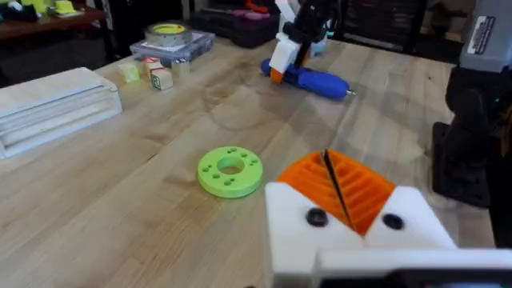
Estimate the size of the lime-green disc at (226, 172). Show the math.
Actual span ≈ 8.6 cm
Endpoints: (198, 172), (262, 172)
Span in the image = 262 − 198 = 64 px
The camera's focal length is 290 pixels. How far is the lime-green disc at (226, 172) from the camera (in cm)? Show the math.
Depth = focal length × actual span / span in the image = 290 × 8.6 / 64 = 39.0 cm
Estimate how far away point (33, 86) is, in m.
0.475
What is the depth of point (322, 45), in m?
0.785
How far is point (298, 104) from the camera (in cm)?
58.4
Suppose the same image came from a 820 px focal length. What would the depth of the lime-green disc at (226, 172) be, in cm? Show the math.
Depth = focal length × actual span / span in the image = 820 × 8.6 / 64 = 110.2 cm
